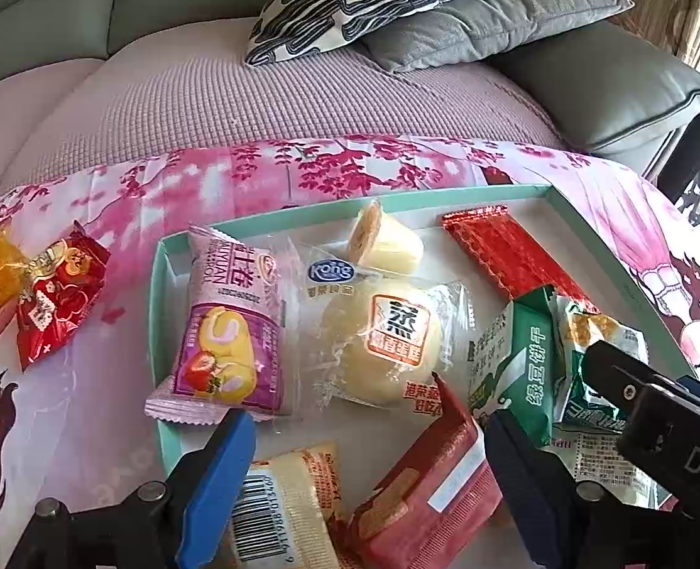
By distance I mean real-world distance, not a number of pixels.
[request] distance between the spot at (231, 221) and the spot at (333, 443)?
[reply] 13.3 cm
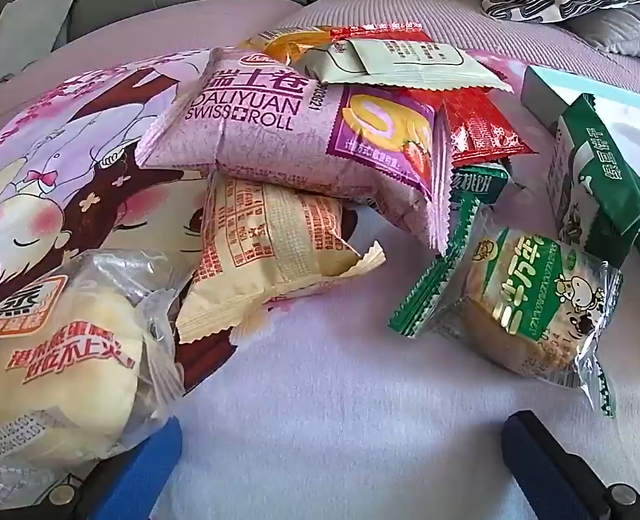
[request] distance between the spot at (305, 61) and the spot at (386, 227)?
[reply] 7.3 cm
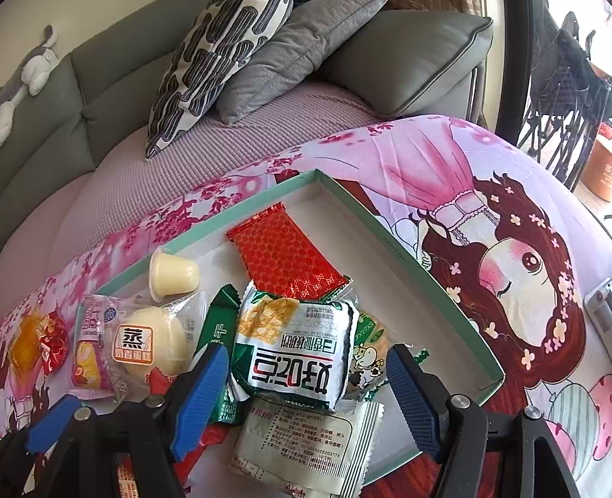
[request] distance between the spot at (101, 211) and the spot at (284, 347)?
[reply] 44.6 cm
